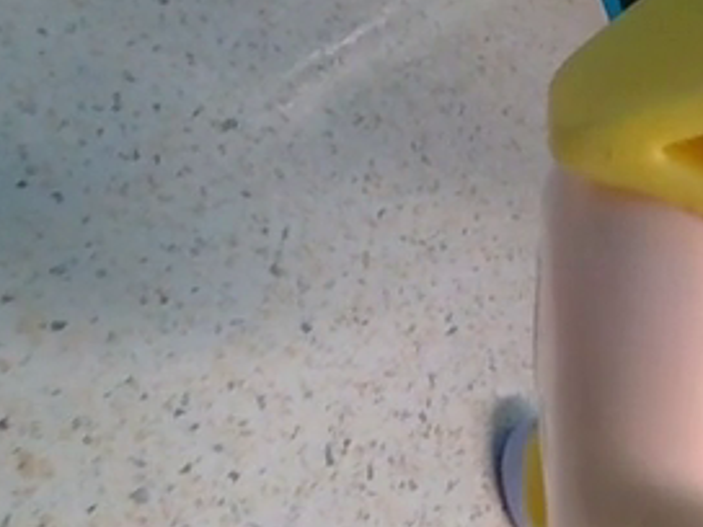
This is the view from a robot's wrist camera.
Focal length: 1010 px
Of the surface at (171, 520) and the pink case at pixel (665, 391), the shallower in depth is the pink case at pixel (665, 391).
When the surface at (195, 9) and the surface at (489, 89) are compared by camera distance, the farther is the surface at (489, 89).
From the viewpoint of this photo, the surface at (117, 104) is 262 mm away.
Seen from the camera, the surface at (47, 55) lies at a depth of 251 mm.
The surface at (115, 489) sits 215 mm from the camera.
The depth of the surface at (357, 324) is 302 mm.
